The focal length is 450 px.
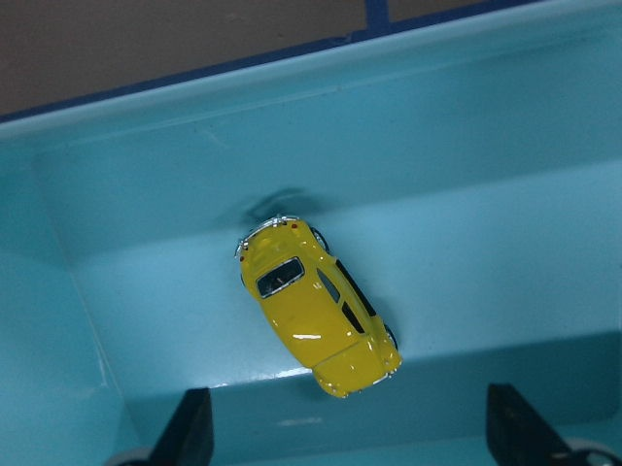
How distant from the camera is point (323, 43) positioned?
0.681ft

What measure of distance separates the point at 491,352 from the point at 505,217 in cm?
8.0

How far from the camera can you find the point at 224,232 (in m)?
0.240

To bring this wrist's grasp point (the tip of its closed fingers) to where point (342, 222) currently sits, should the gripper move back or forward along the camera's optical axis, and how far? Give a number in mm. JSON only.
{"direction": "forward", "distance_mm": 74}

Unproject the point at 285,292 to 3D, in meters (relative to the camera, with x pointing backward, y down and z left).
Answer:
(-0.212, 0.030, 0.015)

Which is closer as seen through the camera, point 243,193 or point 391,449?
point 243,193

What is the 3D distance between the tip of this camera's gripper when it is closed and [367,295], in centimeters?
9.3

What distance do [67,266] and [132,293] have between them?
3.9cm

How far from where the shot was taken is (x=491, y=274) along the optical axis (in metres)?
0.239

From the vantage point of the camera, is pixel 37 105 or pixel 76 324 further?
pixel 76 324

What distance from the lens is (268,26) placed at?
0.209 meters

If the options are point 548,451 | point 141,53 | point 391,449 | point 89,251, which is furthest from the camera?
point 391,449

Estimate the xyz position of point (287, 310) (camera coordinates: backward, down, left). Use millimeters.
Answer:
(-214, 38, 14)

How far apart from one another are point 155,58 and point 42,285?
13.1 cm

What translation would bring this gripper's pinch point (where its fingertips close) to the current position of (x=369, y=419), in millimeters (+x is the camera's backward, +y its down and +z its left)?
(-114, 56, -21)

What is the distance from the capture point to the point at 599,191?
219 millimetres

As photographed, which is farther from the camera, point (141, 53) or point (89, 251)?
point (89, 251)

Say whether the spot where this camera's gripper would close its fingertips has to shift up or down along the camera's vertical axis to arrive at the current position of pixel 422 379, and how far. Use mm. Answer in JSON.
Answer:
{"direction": "down", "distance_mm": 27}

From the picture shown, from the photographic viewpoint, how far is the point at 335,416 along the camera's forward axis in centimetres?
27.5

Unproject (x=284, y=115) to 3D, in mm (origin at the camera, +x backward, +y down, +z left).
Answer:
(-216, -55, 16)

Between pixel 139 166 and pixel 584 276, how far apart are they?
0.779ft

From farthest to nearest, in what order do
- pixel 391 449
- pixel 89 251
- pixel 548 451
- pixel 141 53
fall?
pixel 391 449 → pixel 89 251 → pixel 141 53 → pixel 548 451

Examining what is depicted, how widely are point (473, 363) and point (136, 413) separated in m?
0.211

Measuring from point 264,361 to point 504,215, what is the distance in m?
0.158

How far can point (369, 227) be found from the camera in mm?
234

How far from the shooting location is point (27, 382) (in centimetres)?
21.9

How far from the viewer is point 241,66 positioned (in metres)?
0.215
